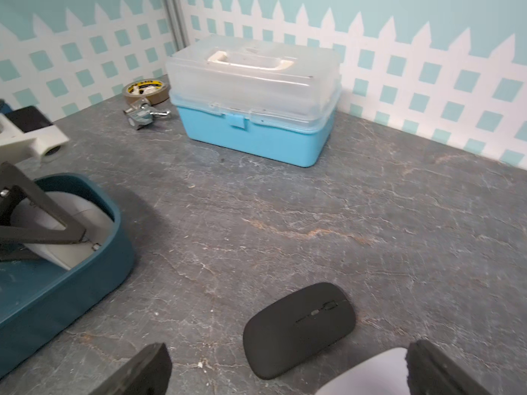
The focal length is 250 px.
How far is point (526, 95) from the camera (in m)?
0.401
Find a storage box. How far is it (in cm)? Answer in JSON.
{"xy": [254, 93], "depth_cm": 36.2}
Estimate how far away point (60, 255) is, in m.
0.249
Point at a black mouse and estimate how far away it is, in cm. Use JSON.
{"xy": [309, 319], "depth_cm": 23.7}
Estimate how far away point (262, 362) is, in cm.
22.3
